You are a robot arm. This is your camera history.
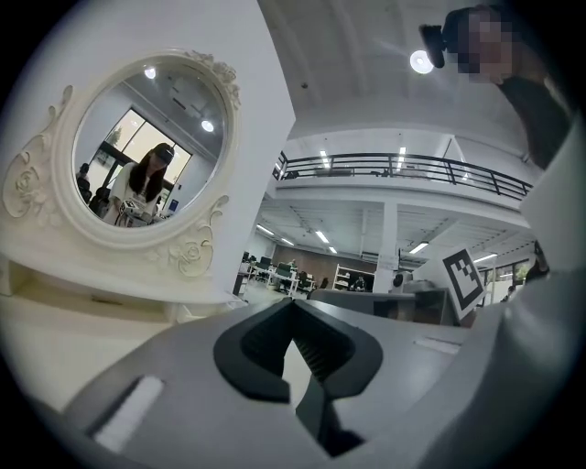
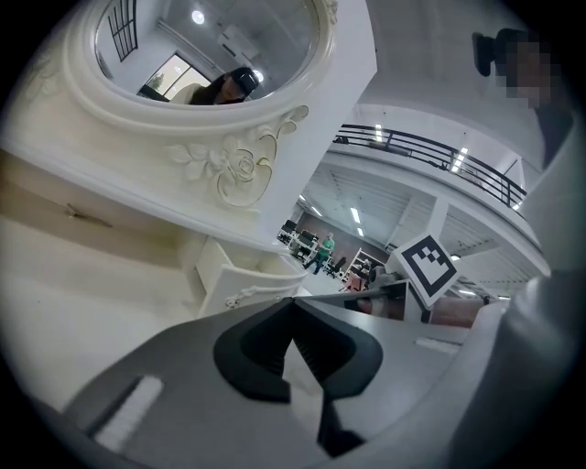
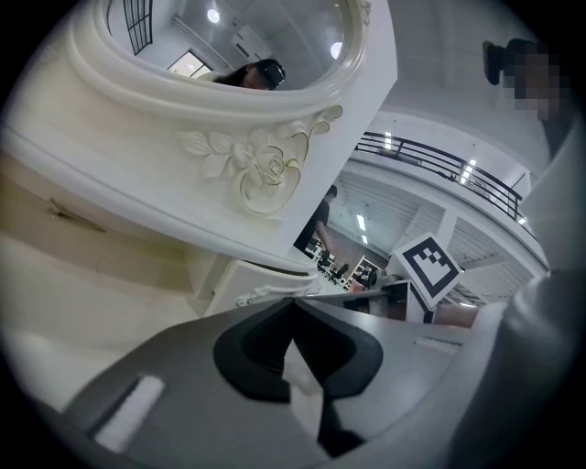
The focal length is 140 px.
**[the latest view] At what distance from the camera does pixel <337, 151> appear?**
38.4 centimeters

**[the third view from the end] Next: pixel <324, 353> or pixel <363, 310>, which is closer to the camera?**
pixel <324, 353>

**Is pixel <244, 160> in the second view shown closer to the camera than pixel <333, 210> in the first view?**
yep

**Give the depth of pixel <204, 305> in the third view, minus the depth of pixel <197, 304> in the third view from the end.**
-17.0 centimeters

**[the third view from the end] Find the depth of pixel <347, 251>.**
522.4 centimeters

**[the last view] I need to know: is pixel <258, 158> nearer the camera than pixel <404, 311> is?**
nope

